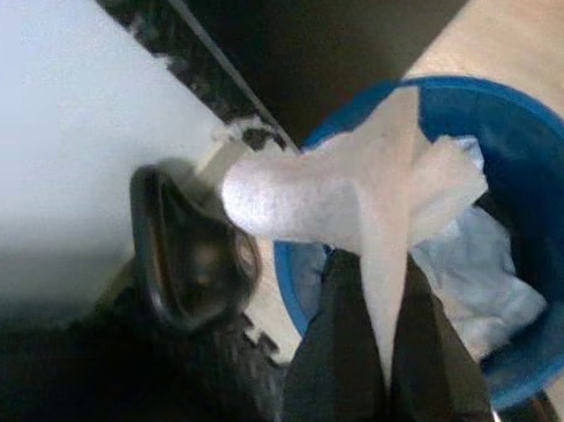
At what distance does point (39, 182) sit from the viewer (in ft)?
1.718

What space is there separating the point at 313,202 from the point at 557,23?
756 millimetres

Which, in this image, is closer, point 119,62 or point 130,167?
point 119,62

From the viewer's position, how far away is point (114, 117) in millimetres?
531

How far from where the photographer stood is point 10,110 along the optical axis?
43.7cm

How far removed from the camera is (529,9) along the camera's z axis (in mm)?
672

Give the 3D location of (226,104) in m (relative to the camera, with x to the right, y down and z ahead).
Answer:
(-0.070, -0.136, 0.607)

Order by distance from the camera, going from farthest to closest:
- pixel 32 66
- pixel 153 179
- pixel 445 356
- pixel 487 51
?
pixel 487 51 → pixel 153 179 → pixel 32 66 → pixel 445 356

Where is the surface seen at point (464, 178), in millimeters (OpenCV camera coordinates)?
(34, -6, 84)

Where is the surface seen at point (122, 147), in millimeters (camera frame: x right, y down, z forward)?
(-188, -76, 573)

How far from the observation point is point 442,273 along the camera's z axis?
50.6 cm

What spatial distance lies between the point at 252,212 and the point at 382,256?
0.028m

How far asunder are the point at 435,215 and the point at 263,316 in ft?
2.258

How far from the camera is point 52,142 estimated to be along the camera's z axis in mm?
496

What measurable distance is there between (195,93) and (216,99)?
0.027m

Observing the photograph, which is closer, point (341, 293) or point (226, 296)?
point (341, 293)

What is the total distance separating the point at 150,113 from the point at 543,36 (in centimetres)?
56.5

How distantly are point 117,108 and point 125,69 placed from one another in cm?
4.9

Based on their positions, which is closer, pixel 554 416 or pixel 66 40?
pixel 66 40

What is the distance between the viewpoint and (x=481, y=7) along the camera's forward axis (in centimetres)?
69.6

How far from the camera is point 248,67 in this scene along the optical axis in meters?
0.442

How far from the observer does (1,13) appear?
1.228 feet

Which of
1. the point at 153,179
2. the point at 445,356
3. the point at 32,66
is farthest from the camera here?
the point at 153,179
